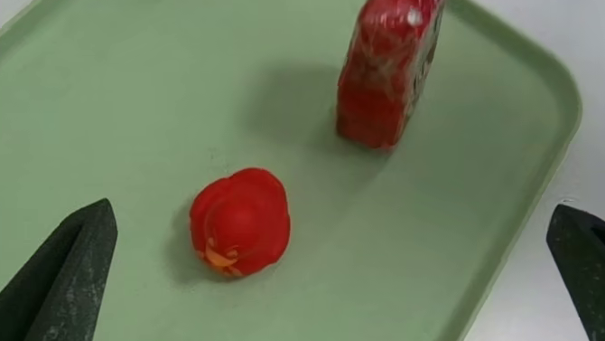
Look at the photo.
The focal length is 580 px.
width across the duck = 4.5 cm
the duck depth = 24.1 cm
